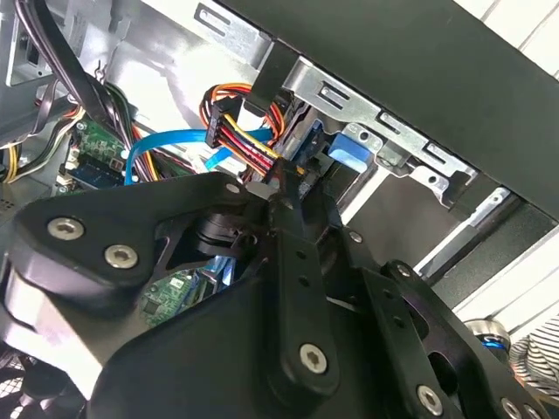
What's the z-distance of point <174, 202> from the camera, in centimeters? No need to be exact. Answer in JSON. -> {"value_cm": 9}
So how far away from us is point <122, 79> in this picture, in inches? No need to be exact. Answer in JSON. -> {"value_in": 11}
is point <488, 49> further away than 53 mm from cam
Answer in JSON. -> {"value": true}
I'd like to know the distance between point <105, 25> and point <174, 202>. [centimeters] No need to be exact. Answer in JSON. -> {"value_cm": 19}
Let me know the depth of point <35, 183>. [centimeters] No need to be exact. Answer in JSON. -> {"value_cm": 33}
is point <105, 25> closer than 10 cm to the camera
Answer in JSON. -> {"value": false}
